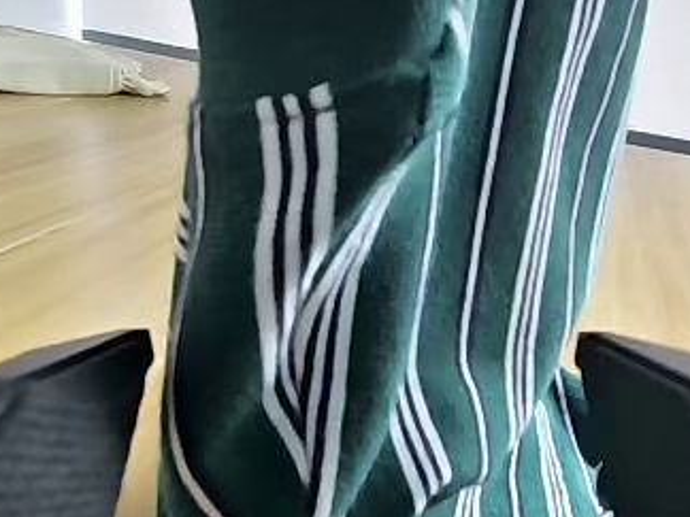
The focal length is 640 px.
Need the farther of pixel (348, 173) and pixel (39, 9) from the camera.
(A) pixel (39, 9)
(B) pixel (348, 173)
=> A
What is the distance between the camera and pixel (678, 415)?
(A) 7.2cm
(B) 1.9cm
(C) 3.7cm
(D) 14.2cm
=> A
how much further back is pixel (22, 92) compared to pixel (682, 371)
(A) 52.2cm
(B) 29.8cm
(C) 9.7cm
(D) 17.0cm
=> A
